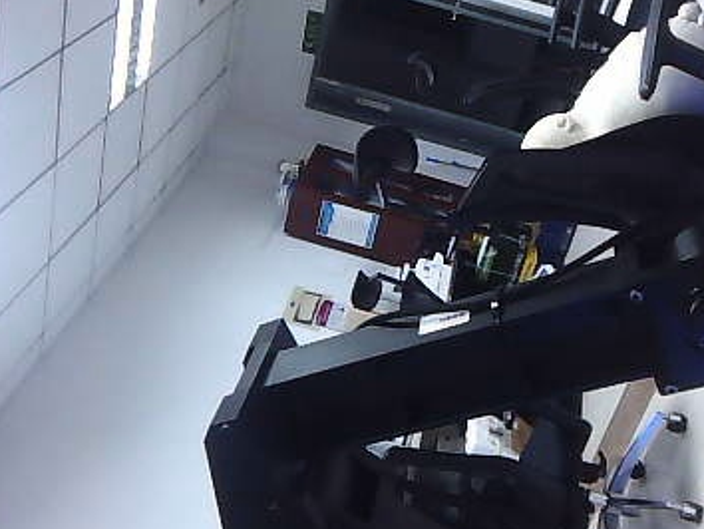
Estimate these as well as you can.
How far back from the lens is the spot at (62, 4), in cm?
382.0

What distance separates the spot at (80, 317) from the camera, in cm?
493.3

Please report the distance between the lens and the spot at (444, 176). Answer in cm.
558.1

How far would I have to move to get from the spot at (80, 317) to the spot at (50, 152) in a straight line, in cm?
111.2

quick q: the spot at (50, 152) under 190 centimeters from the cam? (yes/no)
no

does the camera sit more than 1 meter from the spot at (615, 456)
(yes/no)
yes

